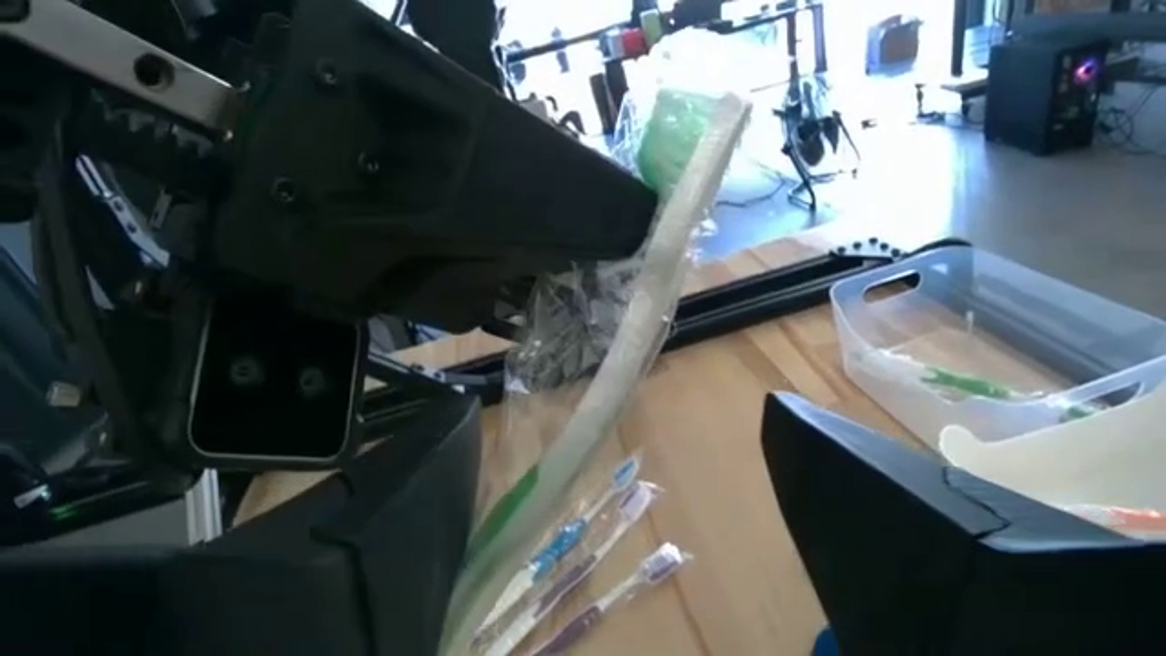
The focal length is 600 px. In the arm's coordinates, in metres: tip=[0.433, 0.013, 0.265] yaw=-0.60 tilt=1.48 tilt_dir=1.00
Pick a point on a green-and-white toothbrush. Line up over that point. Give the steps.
Green-and-white toothbrush: at (636, 312)
Spot straight below the gripper: below the image
Gap right in the image: about 0.005 m
Gap up in the image: about -0.006 m, after correcting for the viewing angle (in raw pixels, the point is above the landing spot)
Image right, in the arm's axes = (cos(yaw), sin(yaw)) = (cos(-0.60), sin(-0.60)) = (0.825, -0.565)
Image up, in the arm's axes = (-sin(yaw), cos(yaw)) = (0.565, 0.825)
Move = gap right * image right + gap up * image up = 0.005 * (0.825, -0.565) + (-0.006) * (0.565, 0.825) = (0.001, -0.008) m
New position = tip + move = (0.433, 0.013) + (0.001, -0.008) = (0.434, 0.005) m
Distance to move = sqrt(0.001^2 + (-0.008)^2) = 0.008 m
Lined up before the move (within 0.02 m)? 0.008 < 0.02, so yes
